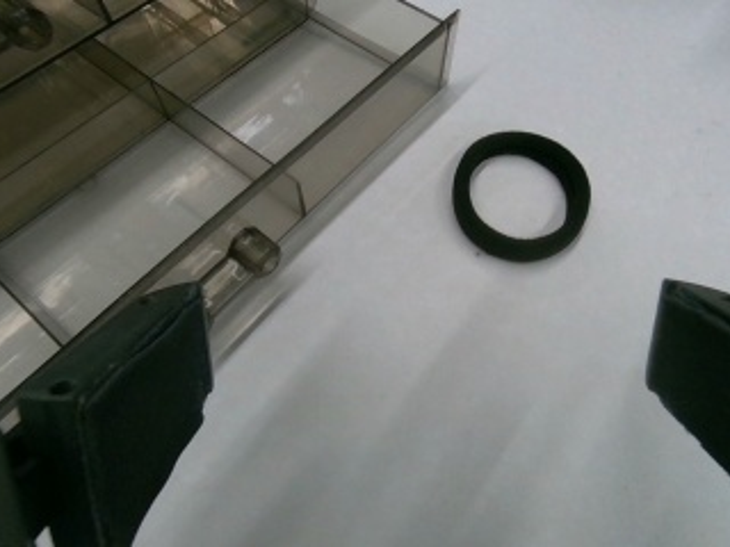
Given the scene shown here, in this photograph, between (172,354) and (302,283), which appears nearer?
(172,354)

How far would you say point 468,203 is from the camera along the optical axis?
0.153m

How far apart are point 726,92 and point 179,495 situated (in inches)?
8.84

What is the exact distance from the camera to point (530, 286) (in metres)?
0.144

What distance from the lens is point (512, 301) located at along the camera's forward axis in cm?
14.2

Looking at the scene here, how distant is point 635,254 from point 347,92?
114 mm

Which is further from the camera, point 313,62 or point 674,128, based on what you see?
point 313,62

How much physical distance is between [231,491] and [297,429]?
0.021 metres

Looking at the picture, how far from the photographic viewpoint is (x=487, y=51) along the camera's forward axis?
0.194 meters

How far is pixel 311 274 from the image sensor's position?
0.149 metres

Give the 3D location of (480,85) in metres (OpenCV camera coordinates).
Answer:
(0.044, -0.071, 0.185)

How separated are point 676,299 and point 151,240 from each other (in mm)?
141

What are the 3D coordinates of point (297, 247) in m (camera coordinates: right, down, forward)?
(-0.021, -0.008, 0.153)

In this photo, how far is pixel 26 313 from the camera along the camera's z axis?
0.145 metres

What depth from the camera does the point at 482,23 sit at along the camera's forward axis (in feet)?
0.664

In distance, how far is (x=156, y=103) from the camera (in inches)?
6.78

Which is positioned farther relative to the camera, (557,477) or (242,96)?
(242,96)

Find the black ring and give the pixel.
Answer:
(521, 197)
